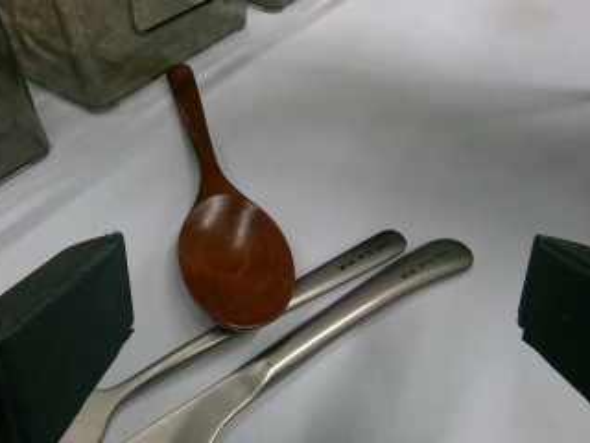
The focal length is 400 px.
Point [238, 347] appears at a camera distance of 14.2 cm.
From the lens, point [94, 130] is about 20.8 cm away.
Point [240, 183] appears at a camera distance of 19.6 cm.
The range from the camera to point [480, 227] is 19.7 cm.
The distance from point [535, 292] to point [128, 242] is 14.6 cm.
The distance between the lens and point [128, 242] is 16.6 cm.
